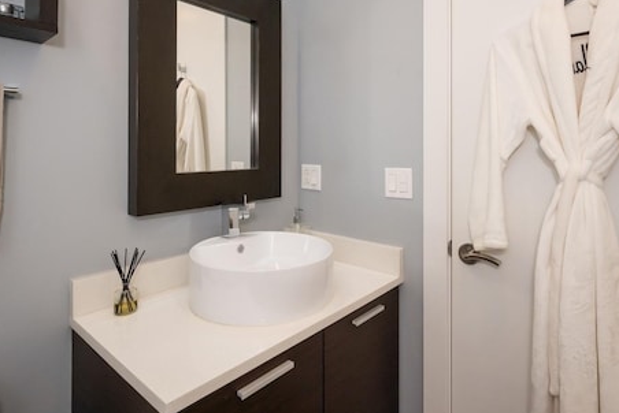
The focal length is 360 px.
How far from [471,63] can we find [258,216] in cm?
99

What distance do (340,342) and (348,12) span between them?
4.00ft

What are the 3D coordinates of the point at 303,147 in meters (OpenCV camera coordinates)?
(-0.02, -0.28, 1.64)

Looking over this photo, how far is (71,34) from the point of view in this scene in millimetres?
1024

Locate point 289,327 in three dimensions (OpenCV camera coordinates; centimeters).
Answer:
(-5, 31, 98)

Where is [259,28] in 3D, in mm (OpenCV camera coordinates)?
(-197, -716, 1409)

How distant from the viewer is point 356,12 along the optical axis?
1.38 metres

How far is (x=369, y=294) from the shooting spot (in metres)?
1.21

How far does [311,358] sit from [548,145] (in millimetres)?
871

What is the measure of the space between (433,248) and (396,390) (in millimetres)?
582

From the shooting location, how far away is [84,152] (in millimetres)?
1077

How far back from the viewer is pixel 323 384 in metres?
1.06

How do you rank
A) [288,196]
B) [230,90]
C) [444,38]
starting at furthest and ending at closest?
[288,196], [230,90], [444,38]

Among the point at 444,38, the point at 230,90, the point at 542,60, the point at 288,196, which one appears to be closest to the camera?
the point at 542,60

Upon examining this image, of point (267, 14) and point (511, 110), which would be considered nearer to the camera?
point (511, 110)

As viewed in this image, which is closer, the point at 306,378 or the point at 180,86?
the point at 306,378

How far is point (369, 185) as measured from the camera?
56.0 inches

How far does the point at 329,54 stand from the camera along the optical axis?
4.89 feet

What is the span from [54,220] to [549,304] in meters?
1.39

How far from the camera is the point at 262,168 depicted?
1.49 metres

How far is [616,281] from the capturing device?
0.92 metres

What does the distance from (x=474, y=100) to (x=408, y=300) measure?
0.75 metres

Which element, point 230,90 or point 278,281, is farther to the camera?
point 230,90
